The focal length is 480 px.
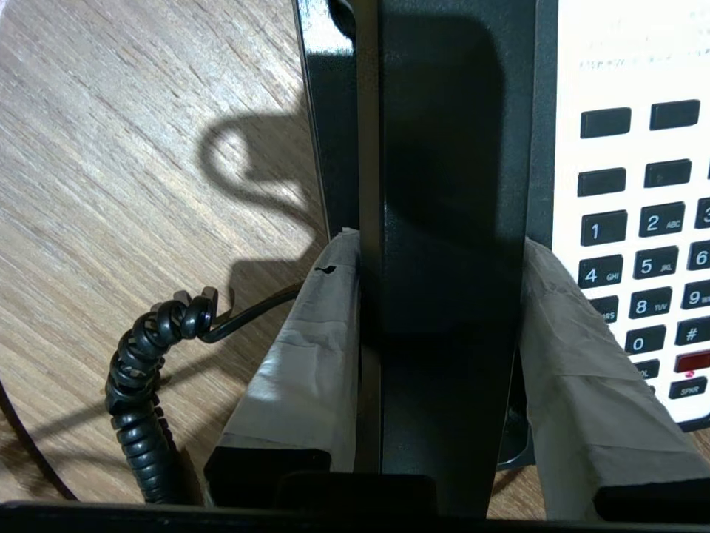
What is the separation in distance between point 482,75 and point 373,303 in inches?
2.36

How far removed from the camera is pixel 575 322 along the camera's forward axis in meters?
0.105

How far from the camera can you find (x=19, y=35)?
0.163 m

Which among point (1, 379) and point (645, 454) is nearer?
point (645, 454)

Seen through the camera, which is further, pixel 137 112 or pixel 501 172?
pixel 137 112

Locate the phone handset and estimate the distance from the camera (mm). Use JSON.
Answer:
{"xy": [445, 221], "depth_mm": 114}

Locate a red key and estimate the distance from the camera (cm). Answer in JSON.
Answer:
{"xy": [695, 361], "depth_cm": 16.5}

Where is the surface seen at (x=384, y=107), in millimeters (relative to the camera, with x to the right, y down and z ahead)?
(7, -35, 107)

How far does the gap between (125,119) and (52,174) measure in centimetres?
3.2

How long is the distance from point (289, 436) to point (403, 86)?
2.96 inches

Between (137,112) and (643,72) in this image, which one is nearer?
(643,72)

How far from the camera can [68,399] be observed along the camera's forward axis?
197 millimetres

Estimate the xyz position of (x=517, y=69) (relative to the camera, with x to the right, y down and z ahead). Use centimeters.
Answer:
(3.7, -4.4, 10.5)

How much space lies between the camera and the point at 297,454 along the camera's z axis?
0.078m

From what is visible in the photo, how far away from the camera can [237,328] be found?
0.637 feet

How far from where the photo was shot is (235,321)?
7.54 inches

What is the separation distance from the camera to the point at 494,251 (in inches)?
4.61

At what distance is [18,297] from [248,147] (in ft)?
0.332

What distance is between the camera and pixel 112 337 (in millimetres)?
192
